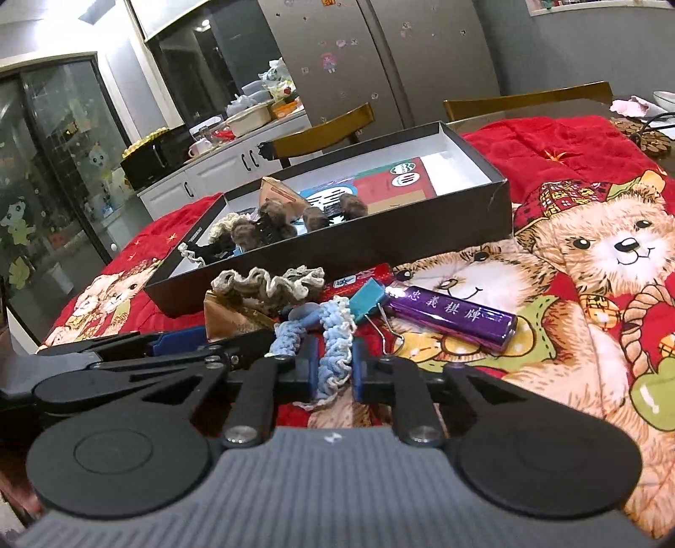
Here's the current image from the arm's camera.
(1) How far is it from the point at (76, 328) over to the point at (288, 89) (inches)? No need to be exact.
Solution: 71 in
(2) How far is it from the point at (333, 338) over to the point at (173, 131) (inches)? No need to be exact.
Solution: 89 in
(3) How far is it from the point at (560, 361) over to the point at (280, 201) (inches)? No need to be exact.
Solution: 11 in
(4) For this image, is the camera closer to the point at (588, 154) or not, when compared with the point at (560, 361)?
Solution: No
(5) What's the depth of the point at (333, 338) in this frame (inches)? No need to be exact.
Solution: 6 in
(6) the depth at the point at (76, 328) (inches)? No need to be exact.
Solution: 15 in
